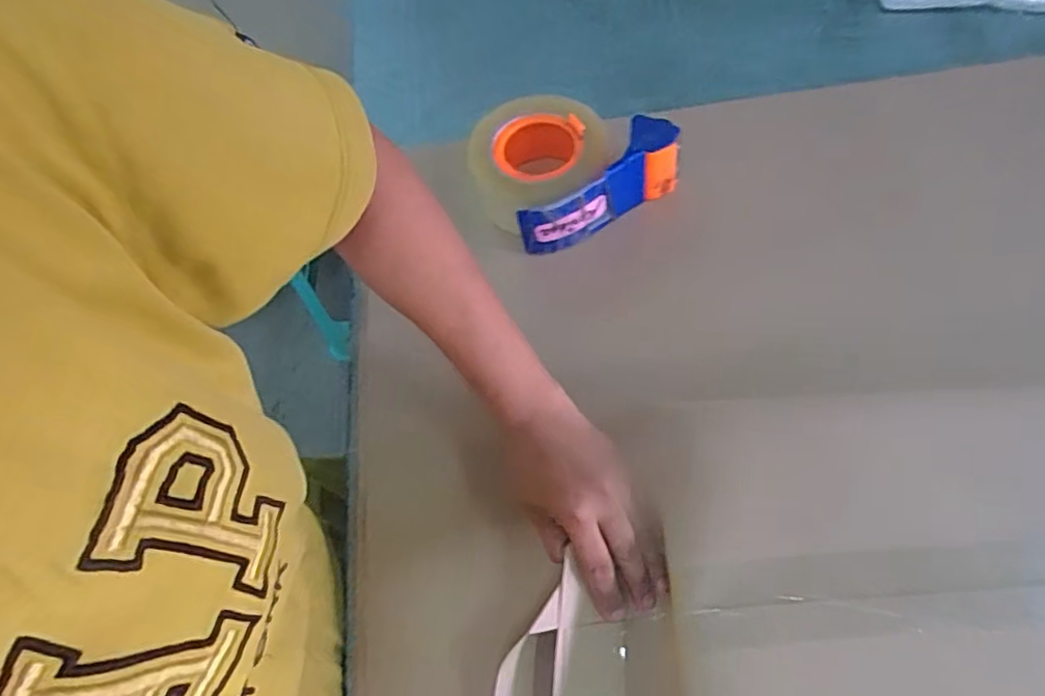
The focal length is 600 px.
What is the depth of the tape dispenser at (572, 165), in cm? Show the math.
Opposite edges: (468, 168), (678, 168)
True span ≈ 18.0 cm
Apparent span = 678 − 468 = 210 px
Depth = focal length × true span ÷ apparent span = 600 × 18.0 ÷ 210 = 51.4 cm
